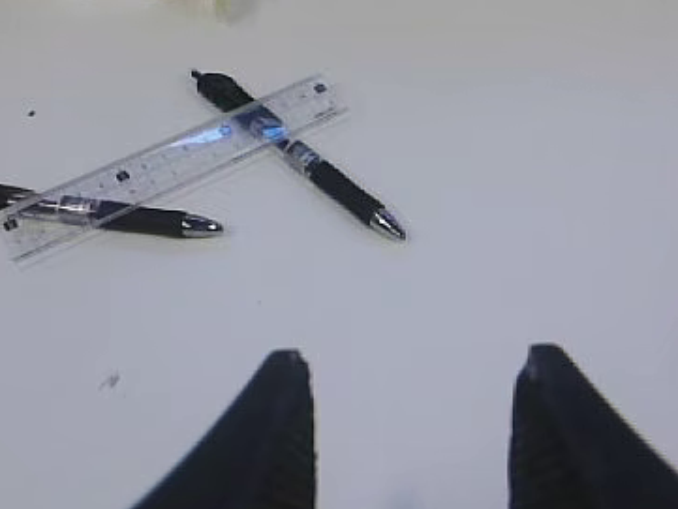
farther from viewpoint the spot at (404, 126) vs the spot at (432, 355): The spot at (404, 126).
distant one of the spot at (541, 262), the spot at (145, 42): The spot at (145, 42).
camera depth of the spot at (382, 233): 0.397 meters.
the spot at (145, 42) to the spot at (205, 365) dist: 0.195 meters.
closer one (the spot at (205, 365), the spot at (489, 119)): The spot at (205, 365).
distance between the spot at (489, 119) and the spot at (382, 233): 0.083 meters.
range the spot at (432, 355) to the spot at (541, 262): 0.063 meters.
